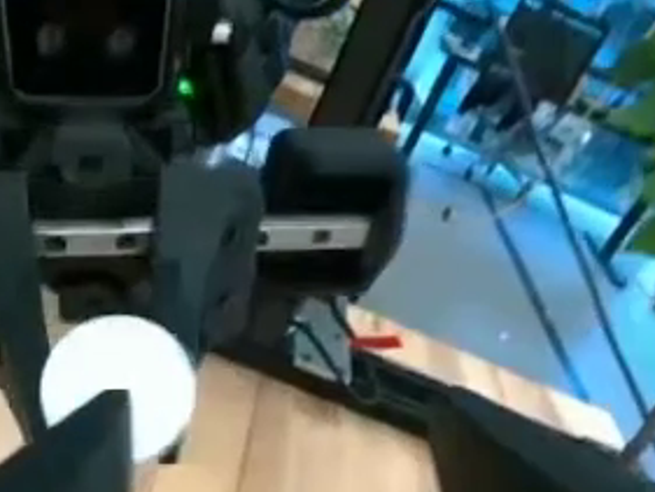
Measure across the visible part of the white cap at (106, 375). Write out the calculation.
Physical size ~ 2.6 cm
Opposite edges: (53, 353), (192, 411)
Size in pixels = sqrt((192 - 53)**2 + (411 - 353)**2) = 151 px
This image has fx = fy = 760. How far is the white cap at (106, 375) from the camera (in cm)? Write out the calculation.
Distance = focal length * physical size / size in pixels = 760 * 2.6 / 151 = 13.1 cm
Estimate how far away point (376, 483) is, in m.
0.565
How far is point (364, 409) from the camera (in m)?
0.633
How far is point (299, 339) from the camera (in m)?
0.644
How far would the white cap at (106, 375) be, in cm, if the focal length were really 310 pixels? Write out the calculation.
Distance = focal length * physical size / size in pixels = 310 * 2.6 / 151 = 5.3 cm
